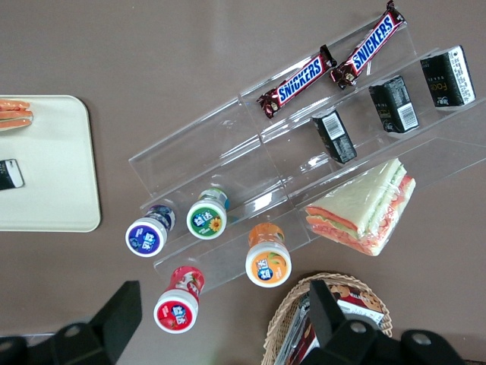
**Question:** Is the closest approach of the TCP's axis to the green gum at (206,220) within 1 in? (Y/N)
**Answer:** N

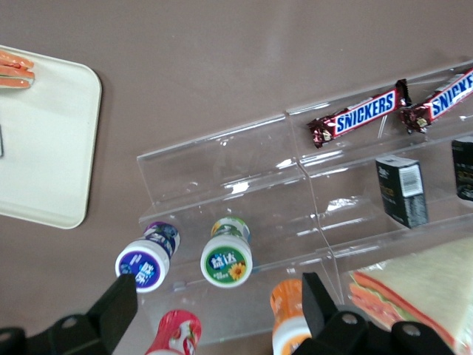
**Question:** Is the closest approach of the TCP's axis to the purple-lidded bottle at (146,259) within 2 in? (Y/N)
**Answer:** N

